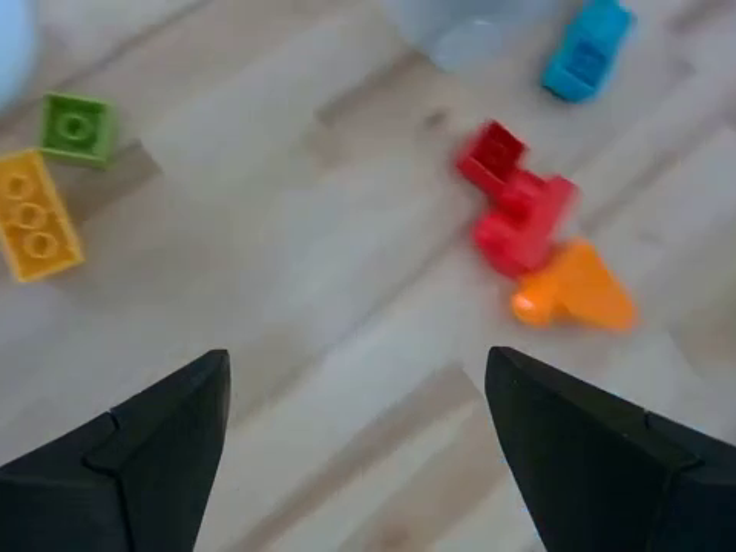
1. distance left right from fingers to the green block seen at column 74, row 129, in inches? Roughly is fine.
left 6 in
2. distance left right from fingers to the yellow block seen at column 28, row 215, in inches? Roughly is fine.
left 6 in
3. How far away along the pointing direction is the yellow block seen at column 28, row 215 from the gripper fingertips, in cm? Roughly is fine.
15 cm
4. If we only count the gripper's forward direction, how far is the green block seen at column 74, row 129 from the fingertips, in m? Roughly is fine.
0.18 m
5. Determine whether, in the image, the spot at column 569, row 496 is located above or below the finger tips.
below
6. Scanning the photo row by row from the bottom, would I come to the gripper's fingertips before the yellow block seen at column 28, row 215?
yes
